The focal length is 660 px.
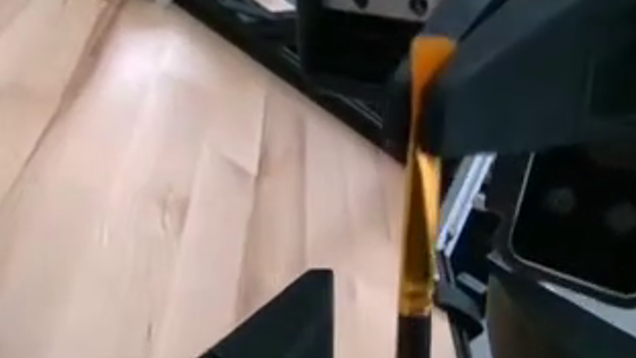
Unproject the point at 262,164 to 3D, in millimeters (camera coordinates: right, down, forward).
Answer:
(-41, -11, 503)

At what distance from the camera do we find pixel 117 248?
351 millimetres

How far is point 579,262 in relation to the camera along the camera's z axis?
19.0 centimetres

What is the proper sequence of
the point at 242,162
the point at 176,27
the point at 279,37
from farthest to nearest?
the point at 279,37
the point at 176,27
the point at 242,162

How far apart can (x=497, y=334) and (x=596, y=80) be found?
0.177ft

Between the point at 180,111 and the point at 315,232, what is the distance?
13.0 cm

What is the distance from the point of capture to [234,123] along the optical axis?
514mm

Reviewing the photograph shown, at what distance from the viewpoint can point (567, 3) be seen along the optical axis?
0.353 ft

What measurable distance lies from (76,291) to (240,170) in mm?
180

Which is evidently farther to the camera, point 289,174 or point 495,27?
point 289,174

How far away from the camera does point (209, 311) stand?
14.36 inches

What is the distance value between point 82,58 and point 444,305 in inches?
13.02

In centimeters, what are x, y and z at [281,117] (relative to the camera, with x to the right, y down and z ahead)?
(-3.1, -5.2, 57.2)

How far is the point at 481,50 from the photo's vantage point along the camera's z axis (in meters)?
0.103

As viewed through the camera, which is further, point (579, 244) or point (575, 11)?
point (579, 244)

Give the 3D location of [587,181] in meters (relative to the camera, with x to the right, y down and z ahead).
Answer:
(0.079, 0.001, 0.190)

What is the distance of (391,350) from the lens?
45.6 cm

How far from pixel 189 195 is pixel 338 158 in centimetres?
20.3

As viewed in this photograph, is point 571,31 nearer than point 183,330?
Yes

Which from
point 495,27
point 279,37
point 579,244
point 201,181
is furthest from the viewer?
point 279,37

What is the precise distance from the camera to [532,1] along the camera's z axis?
11.0 centimetres

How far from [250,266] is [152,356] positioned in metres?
0.106

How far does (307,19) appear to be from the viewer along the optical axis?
20.4 cm
